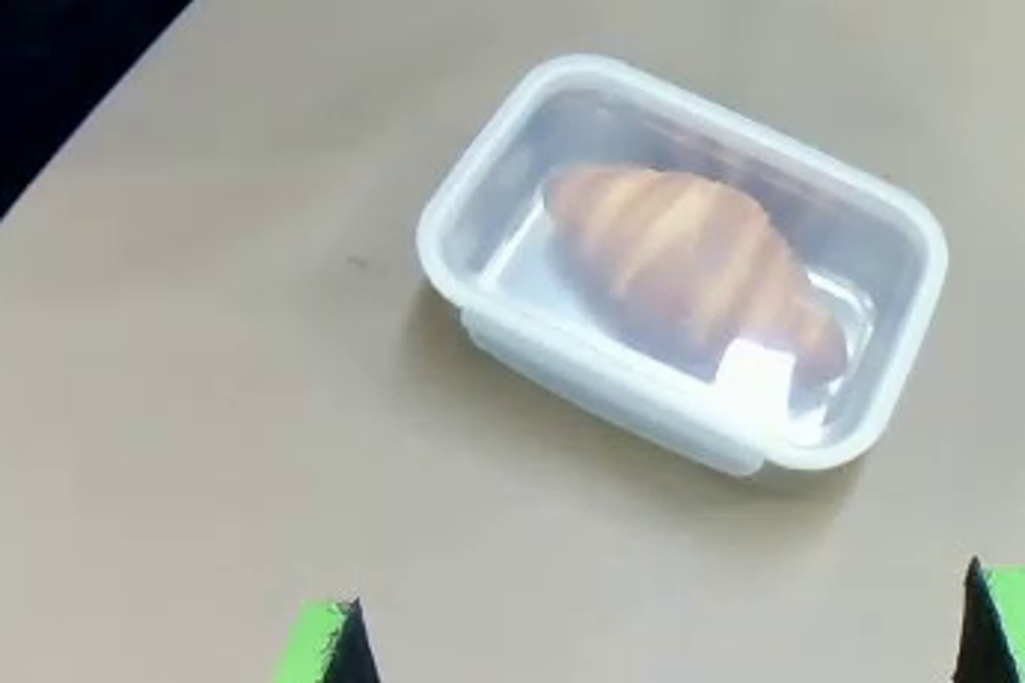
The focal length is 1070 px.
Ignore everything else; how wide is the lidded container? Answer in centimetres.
about 20.4 cm
